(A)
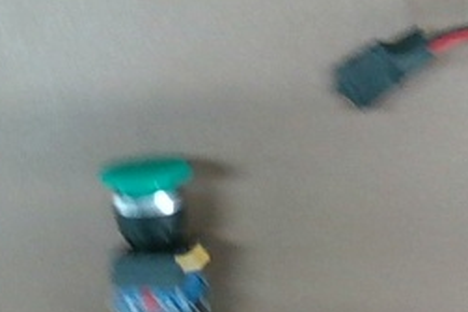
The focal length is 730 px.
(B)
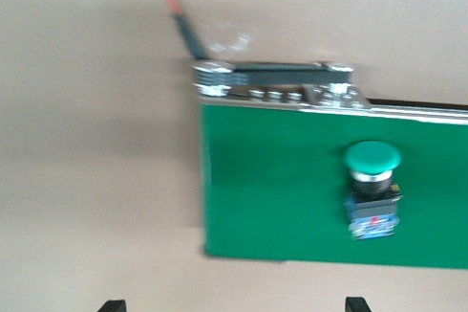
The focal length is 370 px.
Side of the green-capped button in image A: left.
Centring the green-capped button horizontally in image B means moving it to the left.
